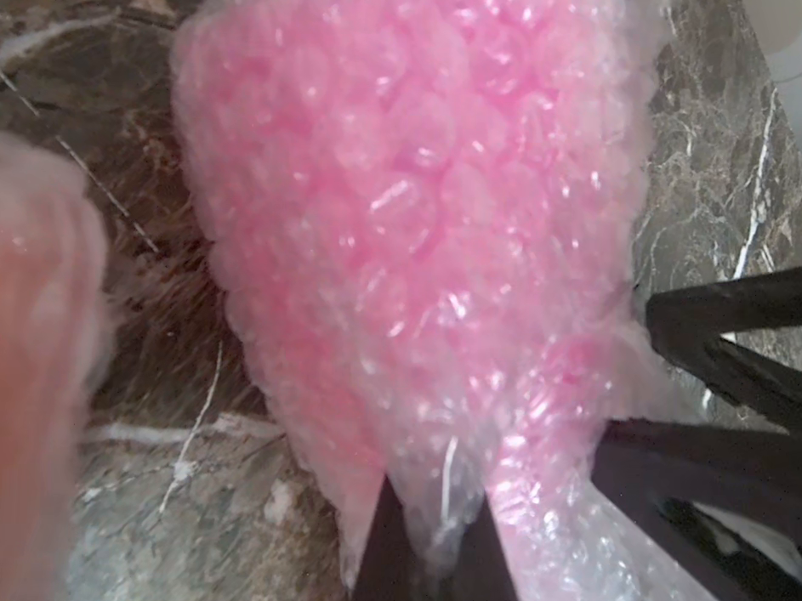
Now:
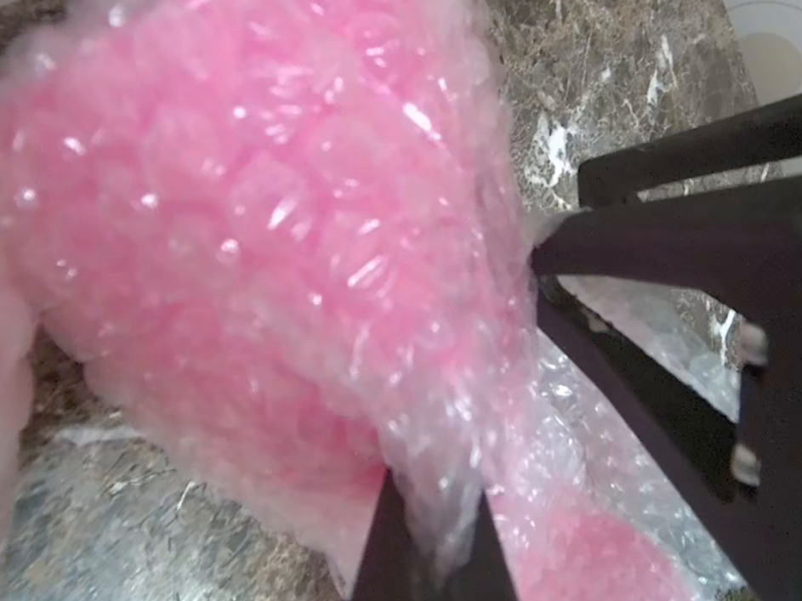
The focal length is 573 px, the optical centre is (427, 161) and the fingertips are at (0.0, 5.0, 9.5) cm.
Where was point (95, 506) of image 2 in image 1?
[71, 514]
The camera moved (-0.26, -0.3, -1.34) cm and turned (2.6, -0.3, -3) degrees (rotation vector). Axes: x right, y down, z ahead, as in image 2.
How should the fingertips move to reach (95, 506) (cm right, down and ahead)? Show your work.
Match in image 1: (71, 514)
Lens distortion: small
Without the rotation = (71, 514) rotated by (-2.6, 0.3, 3) degrees = (46, 530)
Disparity in x = 46 - 95 = -49 px
Pixels from centre = 46 - 427 = -381 px
Depth = (focal length * move right - pixels from centre * move ahead) / disparity = (573 * (-0.26) - (-381) * (-1.34)) / (-49) = (-148.98 - 510.54) / (-49) = -659.52 / (-49) = 13.5 cm
Right of the camera ≈ -7.8 cm
Down from the camera ≈ 7.6 cm
Offset = (right, down, depth) - fingertips = (-7.8, 7.6, 13.5) - (0.0, 5.0, 9.5) = (-7.8, 2.6, 4.0) cm
Is that point where the fingertips would close? no
